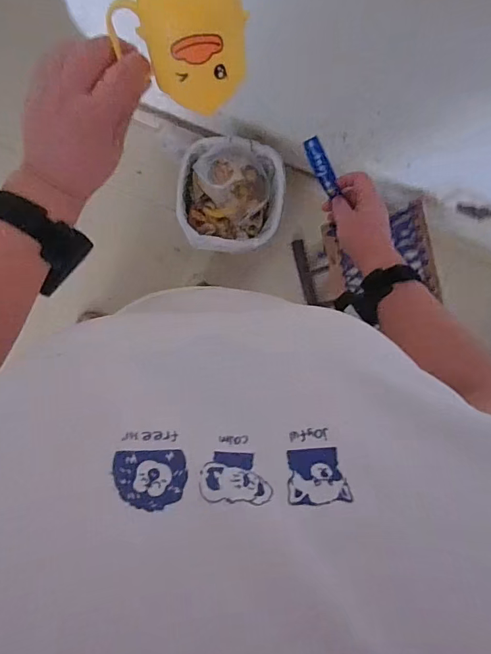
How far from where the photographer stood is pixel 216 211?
109.6cm

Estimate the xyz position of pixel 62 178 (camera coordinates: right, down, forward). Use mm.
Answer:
(-147, -119, 343)

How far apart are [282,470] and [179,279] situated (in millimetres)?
1145

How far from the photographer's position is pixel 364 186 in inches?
20.64

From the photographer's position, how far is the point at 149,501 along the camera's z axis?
18.3 centimetres

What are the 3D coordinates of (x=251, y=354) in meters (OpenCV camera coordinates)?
(0.003, 0.017, 0.260)

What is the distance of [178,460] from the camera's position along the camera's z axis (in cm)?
19.7

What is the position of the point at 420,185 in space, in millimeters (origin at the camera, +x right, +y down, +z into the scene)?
(439, -355, 1075)

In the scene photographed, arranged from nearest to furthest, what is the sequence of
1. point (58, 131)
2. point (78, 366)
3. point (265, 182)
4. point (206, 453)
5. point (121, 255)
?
point (206, 453), point (78, 366), point (58, 131), point (265, 182), point (121, 255)

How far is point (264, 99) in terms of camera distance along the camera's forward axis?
1.01 metres

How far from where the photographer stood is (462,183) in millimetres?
1005

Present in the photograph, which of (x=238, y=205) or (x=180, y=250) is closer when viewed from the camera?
(x=238, y=205)

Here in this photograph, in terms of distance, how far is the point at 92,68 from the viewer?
0.32 meters

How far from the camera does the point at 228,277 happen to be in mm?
1257

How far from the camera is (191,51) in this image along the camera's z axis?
0.29 metres

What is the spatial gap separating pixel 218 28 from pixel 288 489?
29.6 cm

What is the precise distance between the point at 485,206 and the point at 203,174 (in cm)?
67.1

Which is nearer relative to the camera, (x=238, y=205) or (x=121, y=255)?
(x=238, y=205)

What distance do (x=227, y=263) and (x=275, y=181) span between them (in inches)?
11.29

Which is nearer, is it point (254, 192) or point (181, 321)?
point (181, 321)

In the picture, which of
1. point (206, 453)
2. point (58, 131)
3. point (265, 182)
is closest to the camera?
point (206, 453)

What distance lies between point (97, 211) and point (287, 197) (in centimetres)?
54.3

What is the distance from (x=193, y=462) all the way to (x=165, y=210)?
1158 millimetres
